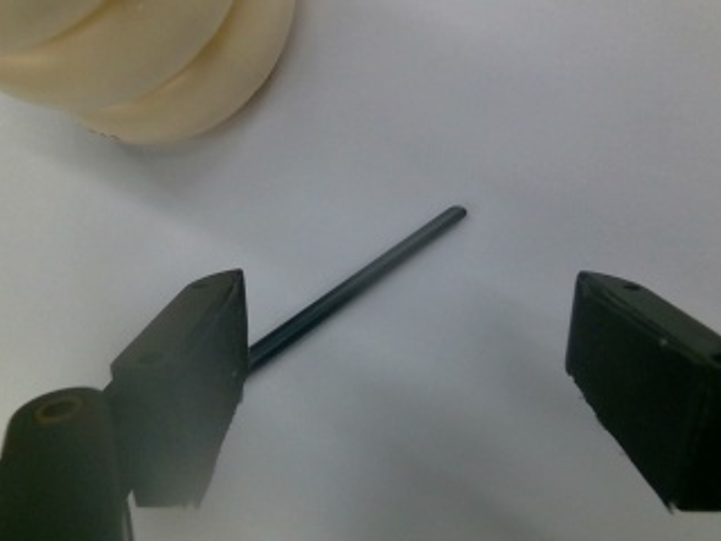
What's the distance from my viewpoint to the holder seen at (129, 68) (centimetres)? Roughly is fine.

13 centimeters

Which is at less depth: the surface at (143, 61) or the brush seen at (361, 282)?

the surface at (143, 61)

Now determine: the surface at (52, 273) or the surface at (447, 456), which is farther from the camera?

the surface at (52, 273)

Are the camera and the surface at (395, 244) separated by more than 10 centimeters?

yes

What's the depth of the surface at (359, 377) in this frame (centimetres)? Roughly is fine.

16 centimeters

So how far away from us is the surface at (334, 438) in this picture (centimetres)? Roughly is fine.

16 centimeters

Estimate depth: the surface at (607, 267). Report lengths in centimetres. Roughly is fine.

14 centimeters

